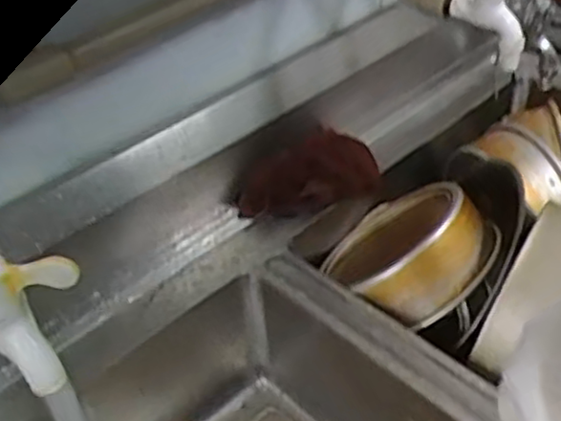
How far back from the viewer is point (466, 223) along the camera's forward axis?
2.332 feet

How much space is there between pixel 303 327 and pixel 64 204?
32.4 centimetres

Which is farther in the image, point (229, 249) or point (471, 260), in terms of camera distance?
point (229, 249)

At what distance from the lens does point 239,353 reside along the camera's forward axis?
2.697 feet

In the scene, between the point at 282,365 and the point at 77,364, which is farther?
the point at 282,365

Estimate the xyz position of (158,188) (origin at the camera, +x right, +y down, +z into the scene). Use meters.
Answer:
(-0.129, -0.024, 0.742)

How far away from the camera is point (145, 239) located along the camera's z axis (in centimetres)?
75.6

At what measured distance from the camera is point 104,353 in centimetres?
67.1

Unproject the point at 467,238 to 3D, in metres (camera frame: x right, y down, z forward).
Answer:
(0.192, 0.029, 0.706)

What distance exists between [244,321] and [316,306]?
4.95 inches

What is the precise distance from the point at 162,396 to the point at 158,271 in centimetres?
13.8

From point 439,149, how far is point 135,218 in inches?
16.34

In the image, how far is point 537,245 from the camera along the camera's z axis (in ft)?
2.11

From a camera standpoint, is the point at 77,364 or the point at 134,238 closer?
the point at 77,364

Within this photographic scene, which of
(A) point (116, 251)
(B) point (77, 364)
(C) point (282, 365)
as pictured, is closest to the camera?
(B) point (77, 364)

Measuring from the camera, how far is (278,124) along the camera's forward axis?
81.0cm

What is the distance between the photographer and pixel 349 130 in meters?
0.89

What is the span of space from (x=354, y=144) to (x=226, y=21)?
0.25 meters

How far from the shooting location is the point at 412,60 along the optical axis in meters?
0.92

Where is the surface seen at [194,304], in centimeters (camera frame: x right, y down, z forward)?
(-8.8, 9.6, 71.6)

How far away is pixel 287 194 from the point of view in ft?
2.70

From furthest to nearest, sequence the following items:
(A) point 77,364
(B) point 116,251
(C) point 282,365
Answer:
1. (C) point 282,365
2. (B) point 116,251
3. (A) point 77,364
